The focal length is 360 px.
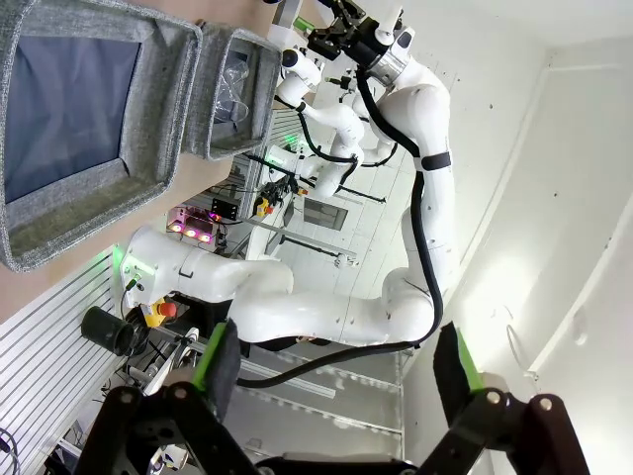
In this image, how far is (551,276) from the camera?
2162mm

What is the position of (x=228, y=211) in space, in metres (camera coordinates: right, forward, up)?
(-0.505, 1.915, 0.168)

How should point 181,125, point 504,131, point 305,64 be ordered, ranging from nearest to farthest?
point 181,125 → point 305,64 → point 504,131

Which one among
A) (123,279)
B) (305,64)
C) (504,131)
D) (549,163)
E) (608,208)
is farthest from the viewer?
(504,131)

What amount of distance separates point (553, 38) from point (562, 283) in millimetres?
2203

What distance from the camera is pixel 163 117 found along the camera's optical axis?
1.374 ft

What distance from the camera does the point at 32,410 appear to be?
48.3 cm

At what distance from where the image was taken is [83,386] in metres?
0.691

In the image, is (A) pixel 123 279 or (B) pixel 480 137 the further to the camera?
(B) pixel 480 137

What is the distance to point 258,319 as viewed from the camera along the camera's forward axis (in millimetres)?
712

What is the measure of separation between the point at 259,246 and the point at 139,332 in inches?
49.17

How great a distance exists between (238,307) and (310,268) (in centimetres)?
340.8

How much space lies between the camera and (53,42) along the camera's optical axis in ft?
0.739

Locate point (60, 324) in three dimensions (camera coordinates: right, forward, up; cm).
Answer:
(-51.8, 56.9, -16.3)

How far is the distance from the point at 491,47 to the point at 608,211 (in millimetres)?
2024

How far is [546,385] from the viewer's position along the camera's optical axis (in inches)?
73.98

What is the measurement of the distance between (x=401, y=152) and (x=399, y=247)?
3.391ft

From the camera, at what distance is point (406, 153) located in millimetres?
3389

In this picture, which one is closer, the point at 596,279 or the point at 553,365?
the point at 596,279

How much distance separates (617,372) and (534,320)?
889mm

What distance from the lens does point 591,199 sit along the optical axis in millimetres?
1881

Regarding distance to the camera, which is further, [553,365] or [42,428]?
[553,365]

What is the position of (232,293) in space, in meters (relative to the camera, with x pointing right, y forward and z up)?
(-0.196, 0.777, -0.114)
